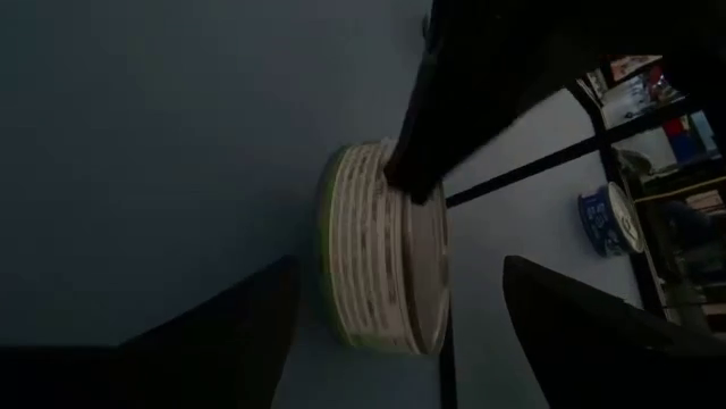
The 3D distance between the spot at (185, 69) and the spot at (627, 318) comes to 17.0 centimetres.
The 3D distance between the spot at (247, 323) and the spot at (568, 152) comes to 17.3 centimetres.
The 3D distance between the spot at (149, 86) and the spot at (192, 285) comes to 7.8 centimetres.
Between the spot at (185, 69) and the spot at (568, 152), the one lying at greater depth is the spot at (568, 152).
As for the spot at (247, 323) and the spot at (192, 285), the farther away is the spot at (192, 285).
From where the picture was taken, the spot at (149, 86) is about 14.2 centimetres away.
The spot at (647, 200) sits 211.5 centimetres from the camera.
